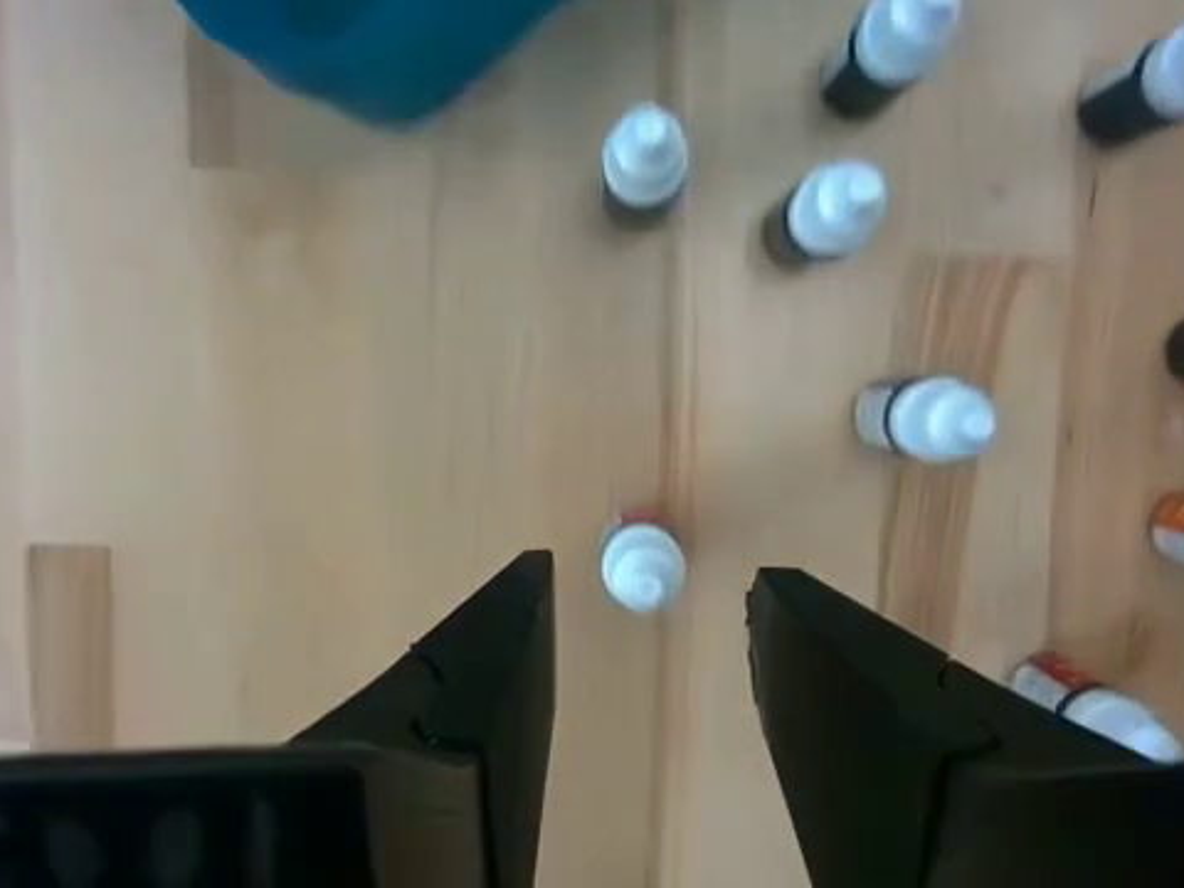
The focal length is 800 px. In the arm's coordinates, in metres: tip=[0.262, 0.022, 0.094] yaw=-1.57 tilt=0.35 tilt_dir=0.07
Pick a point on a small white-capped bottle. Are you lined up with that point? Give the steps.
Small white-capped bottle: pixel (923, 418)
Going straight down, the gripper lands at: (645, 544)
Offset right in the image ≈ 0.056 m
Offset up in the image ≈ 0.026 m
Image right, in the arm's axes = (cos(yaw), sin(yaw)) = (cos(-1.57), sin(-1.57)) = (0.001, -1.000)
Image up, in the arm's axes = (-sin(yaw), cos(yaw)) = (1.000, 0.001)
Move = offset right * image right + offset up * image up = 0.056 * (0.001, -1.000) + 0.026 * (1.000, 0.001) = (0.026, -0.056) m
Target = tip + move = (0.262, 0.022) + (0.026, -0.056) = (0.288, -0.034) m
Distance to move = sqrt(0.026^2 + (-0.056)^2) = 0.062 m
Lined up (within 0.02 m)? 0.062 >= 0.02, so no
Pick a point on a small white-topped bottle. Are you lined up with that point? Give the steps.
Small white-topped bottle: pixel (645, 144)
Going straight down, the gripper lands at: (645, 544)
Offset right in the image ≈ -0.001 m
Offset up in the image ≈ 0.078 m
Image right, in the arm's axes = (cos(yaw), sin(yaw)) = (cos(-1.57), sin(-1.57)) = (0.001, -1.000)
Image up, in the arm's axes = (-sin(yaw), cos(yaw)) = (1.000, 0.001)
Move = offset right * image right + offset up * image up = -0.001 * (0.001, -1.000) + 0.078 * (1.000, 0.001) = (0.078, 0.001) m
Target = tip + move = (0.262, 0.022) + (0.078, 0.001) = (0.340, 0.023) m
Distance to move = sqrt(0.078^2 + 0.001^2) = 0.078 m
Lined up (within 0.02 m)? 0.078 >= 0.02, so no
